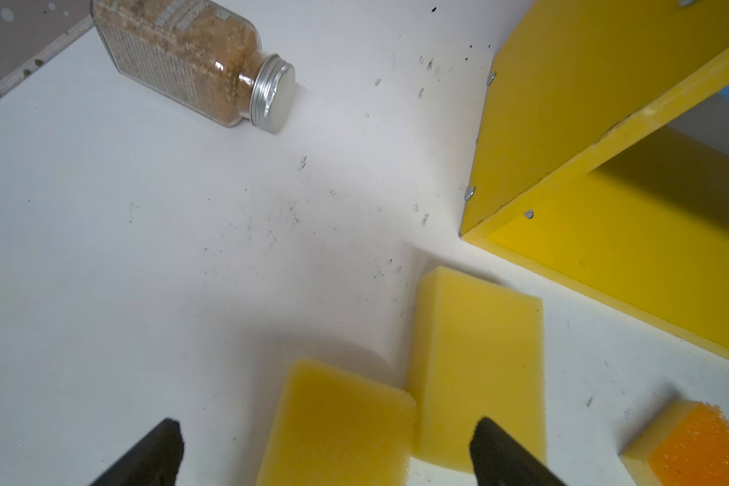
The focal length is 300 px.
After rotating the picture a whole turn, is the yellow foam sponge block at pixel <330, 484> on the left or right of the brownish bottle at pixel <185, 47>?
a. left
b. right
b.
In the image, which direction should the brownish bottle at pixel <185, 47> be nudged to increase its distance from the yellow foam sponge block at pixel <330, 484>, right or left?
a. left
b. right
a.
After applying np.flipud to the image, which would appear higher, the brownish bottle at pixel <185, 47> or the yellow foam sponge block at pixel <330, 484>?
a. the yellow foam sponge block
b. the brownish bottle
a.
